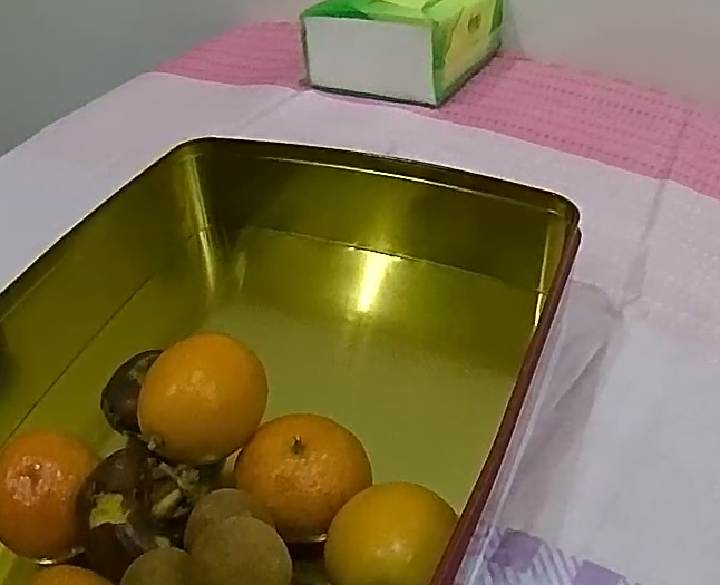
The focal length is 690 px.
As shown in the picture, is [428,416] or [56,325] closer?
[428,416]

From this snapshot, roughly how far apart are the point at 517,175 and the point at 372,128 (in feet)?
0.32

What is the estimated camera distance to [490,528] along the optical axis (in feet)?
0.63

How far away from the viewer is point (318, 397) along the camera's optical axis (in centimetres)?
23.6

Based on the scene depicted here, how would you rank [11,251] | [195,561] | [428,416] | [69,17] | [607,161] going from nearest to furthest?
[195,561]
[428,416]
[11,251]
[607,161]
[69,17]

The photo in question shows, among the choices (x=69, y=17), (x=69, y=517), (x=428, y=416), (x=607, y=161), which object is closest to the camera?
(x=69, y=517)

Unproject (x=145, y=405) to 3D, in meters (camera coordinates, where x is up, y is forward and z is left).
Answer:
(-0.030, 0.185, 0.061)

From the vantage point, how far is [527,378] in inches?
6.90

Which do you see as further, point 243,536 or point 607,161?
point 607,161

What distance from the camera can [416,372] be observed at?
24.4 centimetres

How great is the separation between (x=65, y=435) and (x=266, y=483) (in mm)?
67

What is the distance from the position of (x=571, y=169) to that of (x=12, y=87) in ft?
2.80

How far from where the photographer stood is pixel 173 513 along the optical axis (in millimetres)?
169

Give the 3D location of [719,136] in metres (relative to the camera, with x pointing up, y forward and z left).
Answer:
(0.117, 0.408, -0.232)

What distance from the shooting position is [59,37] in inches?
30.66

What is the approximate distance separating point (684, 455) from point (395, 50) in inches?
12.17

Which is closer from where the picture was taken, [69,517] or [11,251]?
[69,517]

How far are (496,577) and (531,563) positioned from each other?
0.01 m

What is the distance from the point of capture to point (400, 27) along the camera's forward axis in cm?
40.9

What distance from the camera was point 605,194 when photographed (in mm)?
343

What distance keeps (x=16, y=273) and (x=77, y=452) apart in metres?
0.17

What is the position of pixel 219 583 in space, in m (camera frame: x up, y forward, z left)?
(-0.061, 0.136, 0.031)

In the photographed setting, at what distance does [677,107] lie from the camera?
0.44 metres
